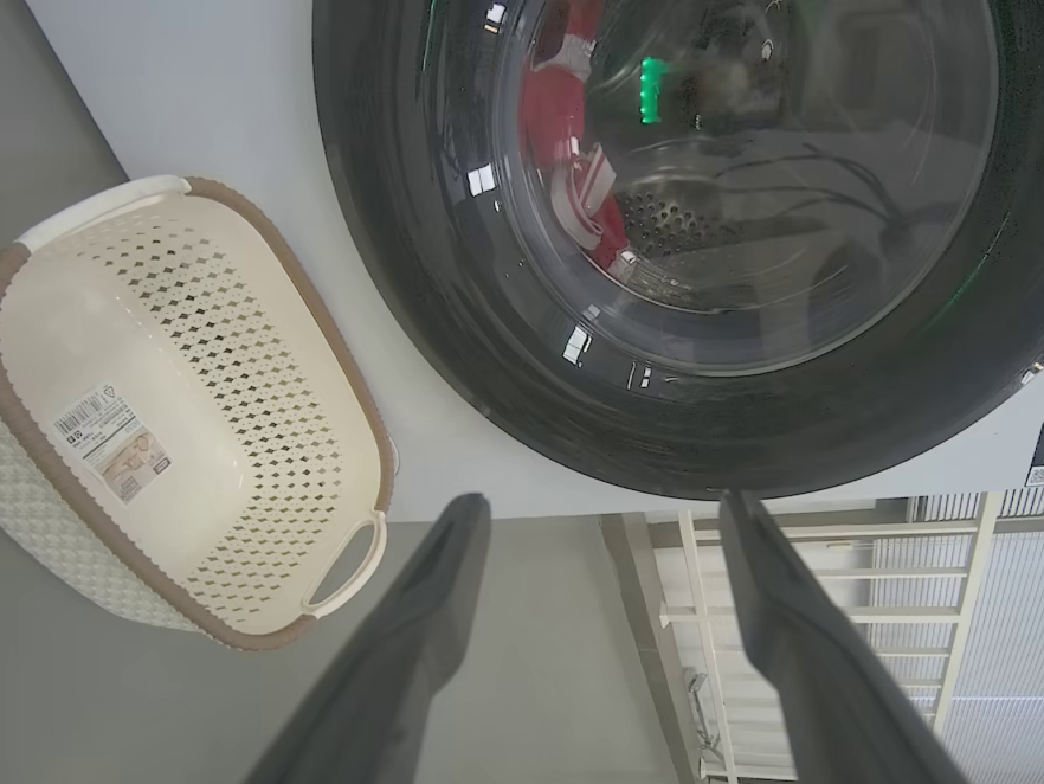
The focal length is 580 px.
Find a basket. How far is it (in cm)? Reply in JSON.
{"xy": [131, 394], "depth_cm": 43.7}
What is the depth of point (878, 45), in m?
0.348
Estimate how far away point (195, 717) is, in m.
0.460
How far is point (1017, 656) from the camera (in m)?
1.861
